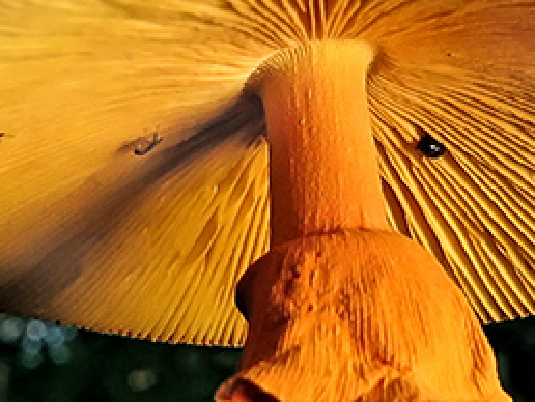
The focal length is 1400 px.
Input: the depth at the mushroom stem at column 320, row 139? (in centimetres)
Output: 13.6 cm.
